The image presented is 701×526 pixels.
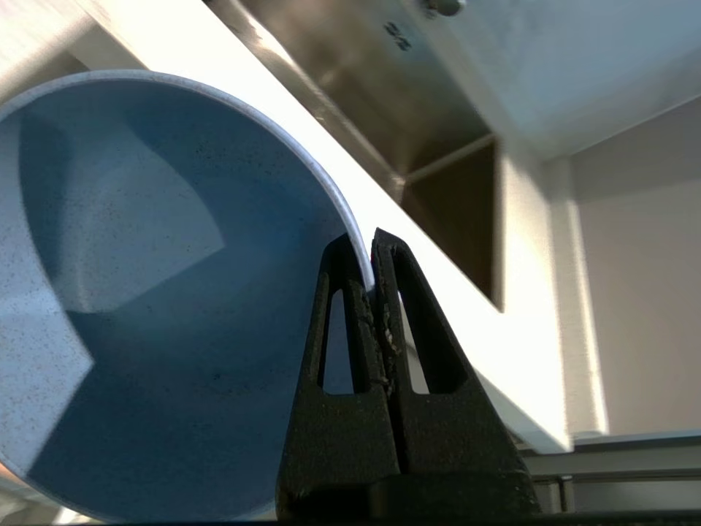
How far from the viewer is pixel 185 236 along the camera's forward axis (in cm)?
16.5

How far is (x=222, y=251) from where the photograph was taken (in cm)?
16.7

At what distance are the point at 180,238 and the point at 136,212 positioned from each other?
1.7 centimetres

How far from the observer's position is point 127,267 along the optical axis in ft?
0.54

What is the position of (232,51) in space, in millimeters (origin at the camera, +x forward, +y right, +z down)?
(377, -94, -168)

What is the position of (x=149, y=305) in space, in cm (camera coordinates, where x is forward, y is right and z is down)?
(17.0, -7.3, 1.5)

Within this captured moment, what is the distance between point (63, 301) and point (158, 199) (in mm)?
49

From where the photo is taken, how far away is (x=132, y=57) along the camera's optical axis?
0.31 m

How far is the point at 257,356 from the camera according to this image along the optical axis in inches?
6.84

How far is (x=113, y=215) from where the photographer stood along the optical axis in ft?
0.52

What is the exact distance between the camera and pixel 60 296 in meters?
0.16

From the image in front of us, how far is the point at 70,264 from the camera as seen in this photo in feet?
0.52

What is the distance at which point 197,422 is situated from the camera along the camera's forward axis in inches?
6.54

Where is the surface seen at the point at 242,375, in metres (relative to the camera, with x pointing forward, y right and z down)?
(0.174, -0.040, 0.042)
